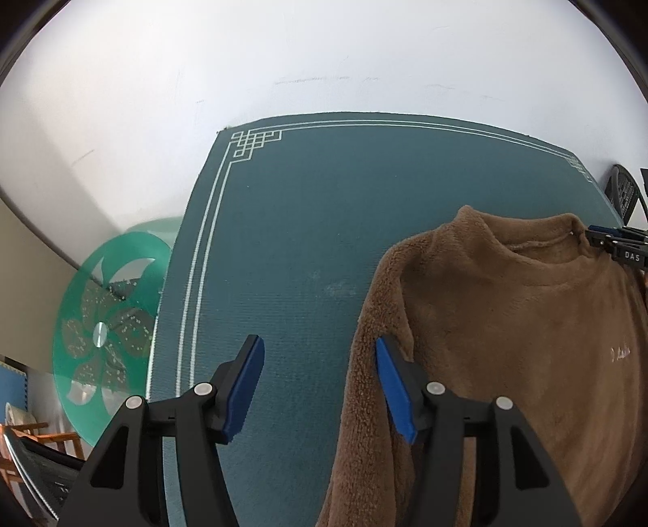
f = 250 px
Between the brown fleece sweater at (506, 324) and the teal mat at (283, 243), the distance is 18.8 cm.
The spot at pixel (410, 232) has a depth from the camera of 19.7 cm.
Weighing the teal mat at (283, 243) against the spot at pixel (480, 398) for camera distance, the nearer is the spot at pixel (480, 398).
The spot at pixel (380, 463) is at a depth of 8.3 cm.
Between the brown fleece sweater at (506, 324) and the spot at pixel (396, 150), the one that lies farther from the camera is the spot at pixel (396, 150).
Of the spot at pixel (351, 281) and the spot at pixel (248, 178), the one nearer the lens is the spot at pixel (351, 281).
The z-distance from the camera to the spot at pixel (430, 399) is 6.7 cm.
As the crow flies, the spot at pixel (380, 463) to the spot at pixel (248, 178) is 26.9 cm.
